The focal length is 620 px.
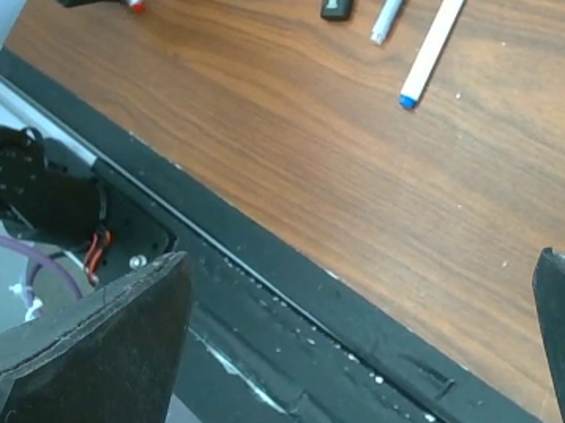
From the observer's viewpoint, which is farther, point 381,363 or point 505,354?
point 381,363

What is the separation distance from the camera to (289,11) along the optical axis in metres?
0.51

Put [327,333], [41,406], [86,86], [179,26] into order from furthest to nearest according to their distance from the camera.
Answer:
[86,86], [179,26], [327,333], [41,406]

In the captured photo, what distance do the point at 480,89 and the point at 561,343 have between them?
320 mm

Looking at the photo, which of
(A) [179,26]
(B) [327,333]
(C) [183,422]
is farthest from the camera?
(A) [179,26]

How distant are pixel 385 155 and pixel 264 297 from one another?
14.1cm

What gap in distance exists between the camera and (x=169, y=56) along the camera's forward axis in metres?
0.58

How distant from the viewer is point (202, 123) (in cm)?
54.3

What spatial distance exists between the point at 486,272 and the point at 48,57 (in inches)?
20.09

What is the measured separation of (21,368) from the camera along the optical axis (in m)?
0.09

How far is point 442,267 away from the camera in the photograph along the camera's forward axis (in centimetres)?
40.7

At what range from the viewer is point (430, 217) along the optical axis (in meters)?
0.42

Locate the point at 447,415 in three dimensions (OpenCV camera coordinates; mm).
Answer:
(105, 131, 389)

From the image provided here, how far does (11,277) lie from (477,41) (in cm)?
48.0

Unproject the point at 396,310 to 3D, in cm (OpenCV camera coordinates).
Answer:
(7.8, 6.7, 41.9)

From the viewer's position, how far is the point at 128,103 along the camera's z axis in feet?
1.96

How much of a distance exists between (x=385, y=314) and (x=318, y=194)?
104 millimetres

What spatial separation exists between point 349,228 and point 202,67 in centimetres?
21.0

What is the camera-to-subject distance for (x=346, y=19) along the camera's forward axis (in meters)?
0.48

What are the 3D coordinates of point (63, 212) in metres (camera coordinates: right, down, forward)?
(-0.172, 0.000, 0.521)

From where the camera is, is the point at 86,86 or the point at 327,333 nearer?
the point at 327,333

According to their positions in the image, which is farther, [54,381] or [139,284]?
[139,284]

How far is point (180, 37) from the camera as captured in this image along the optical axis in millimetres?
576
